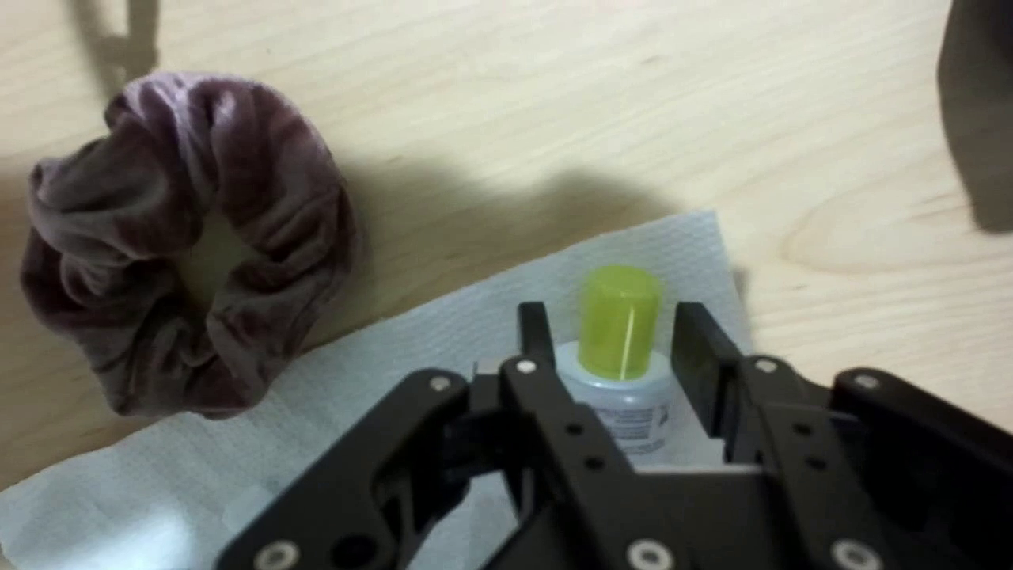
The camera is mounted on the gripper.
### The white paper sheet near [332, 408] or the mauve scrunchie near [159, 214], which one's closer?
the mauve scrunchie

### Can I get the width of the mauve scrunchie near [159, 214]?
about 8.8 centimetres

